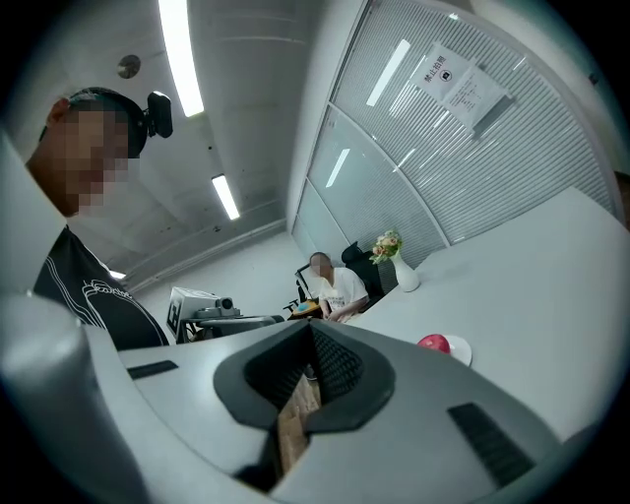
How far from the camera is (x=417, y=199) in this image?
36.34 inches

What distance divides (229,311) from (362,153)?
1490 mm

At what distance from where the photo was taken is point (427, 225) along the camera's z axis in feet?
3.138

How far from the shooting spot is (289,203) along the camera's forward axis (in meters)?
3.311

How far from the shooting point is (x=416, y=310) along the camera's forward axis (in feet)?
1.578

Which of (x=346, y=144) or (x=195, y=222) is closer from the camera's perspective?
(x=346, y=144)

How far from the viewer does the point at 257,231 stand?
12.584ft

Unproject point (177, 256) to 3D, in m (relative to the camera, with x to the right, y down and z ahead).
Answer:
(-4.027, 0.210, 3.479)

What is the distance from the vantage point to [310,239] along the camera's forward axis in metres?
3.182

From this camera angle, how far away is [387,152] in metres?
0.973

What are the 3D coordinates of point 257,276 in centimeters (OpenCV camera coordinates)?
(-156.0, 73.7, 390.6)

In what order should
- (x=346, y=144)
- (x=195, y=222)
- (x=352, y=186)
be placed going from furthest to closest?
(x=195, y=222) > (x=352, y=186) > (x=346, y=144)

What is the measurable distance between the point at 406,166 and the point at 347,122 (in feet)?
2.353

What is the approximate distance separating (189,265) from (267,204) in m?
2.720

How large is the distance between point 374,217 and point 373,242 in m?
0.302

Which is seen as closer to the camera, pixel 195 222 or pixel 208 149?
pixel 208 149

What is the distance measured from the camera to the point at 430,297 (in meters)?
0.494
